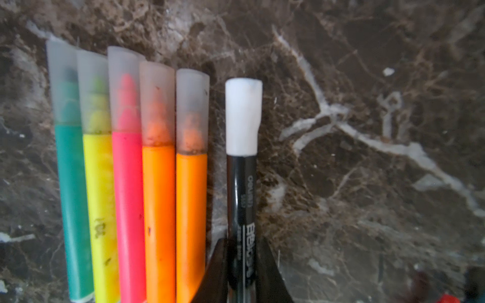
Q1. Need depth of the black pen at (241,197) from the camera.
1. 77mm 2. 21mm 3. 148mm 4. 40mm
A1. 1

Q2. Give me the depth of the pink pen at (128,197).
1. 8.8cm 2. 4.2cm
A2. 1

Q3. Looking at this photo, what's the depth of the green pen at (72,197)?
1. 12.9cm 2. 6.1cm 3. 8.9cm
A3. 3

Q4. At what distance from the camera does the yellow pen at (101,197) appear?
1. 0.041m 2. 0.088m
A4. 2

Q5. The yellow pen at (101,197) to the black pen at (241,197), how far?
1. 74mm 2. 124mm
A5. 1

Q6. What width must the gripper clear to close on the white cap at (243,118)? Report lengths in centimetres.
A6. 1.6cm.

